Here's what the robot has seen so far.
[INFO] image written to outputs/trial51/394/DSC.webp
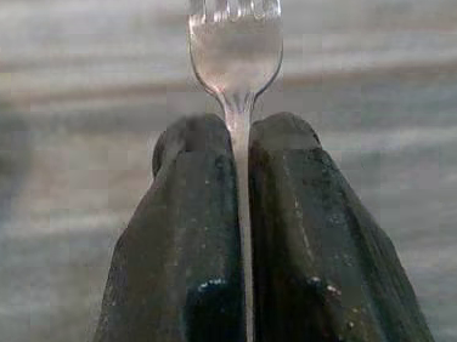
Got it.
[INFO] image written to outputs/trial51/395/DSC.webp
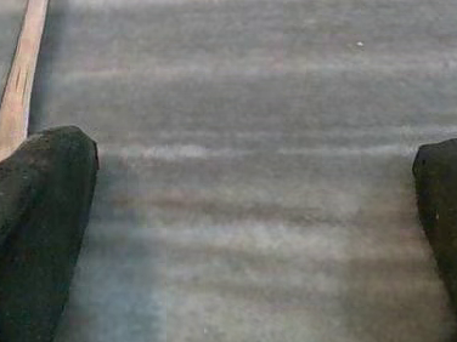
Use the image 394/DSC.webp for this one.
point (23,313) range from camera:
5.5 inches
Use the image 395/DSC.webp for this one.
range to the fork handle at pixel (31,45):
4.5 inches
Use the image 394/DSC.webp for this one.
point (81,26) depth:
11.1 inches
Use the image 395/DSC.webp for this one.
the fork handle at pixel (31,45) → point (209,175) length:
2.1 inches
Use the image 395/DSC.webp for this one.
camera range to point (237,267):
3.7 inches
